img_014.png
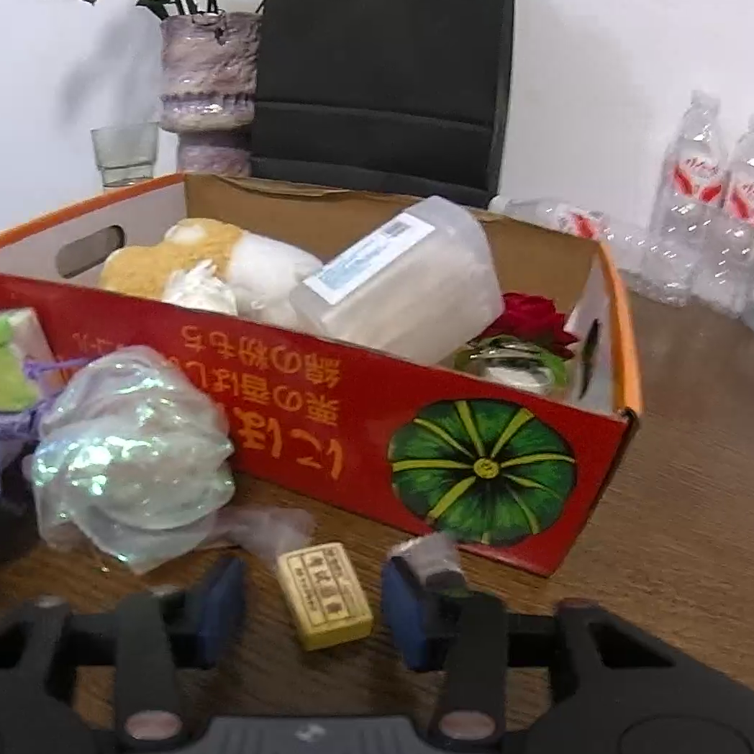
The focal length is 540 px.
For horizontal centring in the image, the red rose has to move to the left.
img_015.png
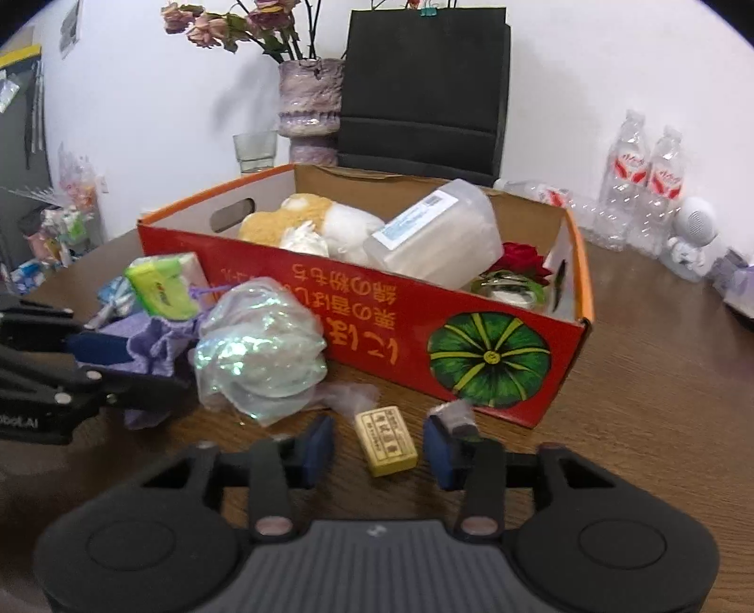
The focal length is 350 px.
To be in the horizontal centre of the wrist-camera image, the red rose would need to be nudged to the left.
